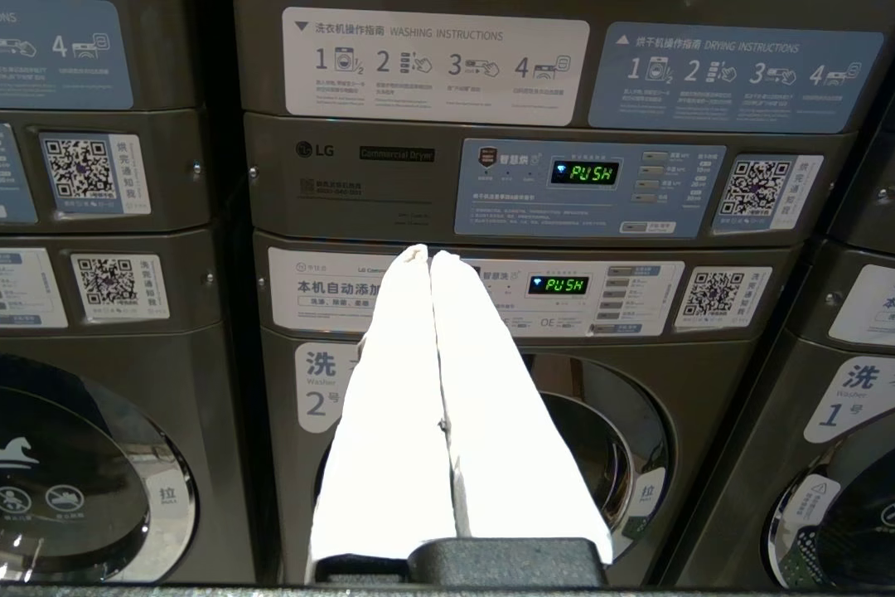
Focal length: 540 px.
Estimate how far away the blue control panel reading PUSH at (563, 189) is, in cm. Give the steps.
Real size ≈ 27.9 cm
Edge pixels: (459, 186), (711, 194)
Size in the image = √((711 - 459)² + (194 - 186)²) = 252 px
Depth = focal length × real size / size in the image = 540 × 27.9 / 252 = 59.8 cm
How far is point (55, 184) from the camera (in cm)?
56.7
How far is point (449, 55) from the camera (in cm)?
51.0
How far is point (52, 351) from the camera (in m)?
0.666
